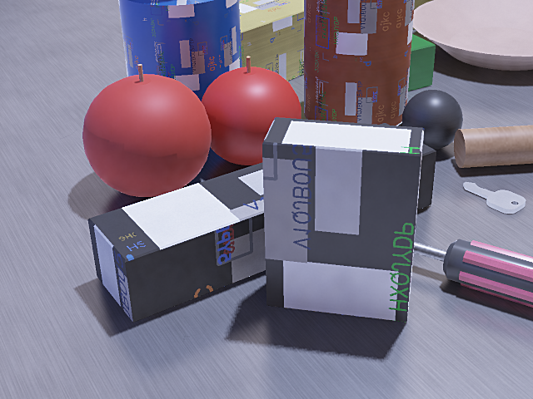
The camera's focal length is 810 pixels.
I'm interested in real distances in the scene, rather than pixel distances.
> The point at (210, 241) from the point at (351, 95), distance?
0.19 m.
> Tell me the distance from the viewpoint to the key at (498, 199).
0.48 m.
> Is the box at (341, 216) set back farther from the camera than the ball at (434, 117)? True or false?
False.
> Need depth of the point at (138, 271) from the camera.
0.38 m.
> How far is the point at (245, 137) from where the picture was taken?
0.50 m.
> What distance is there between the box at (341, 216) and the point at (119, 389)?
0.13 m.
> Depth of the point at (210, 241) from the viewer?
0.40 m.
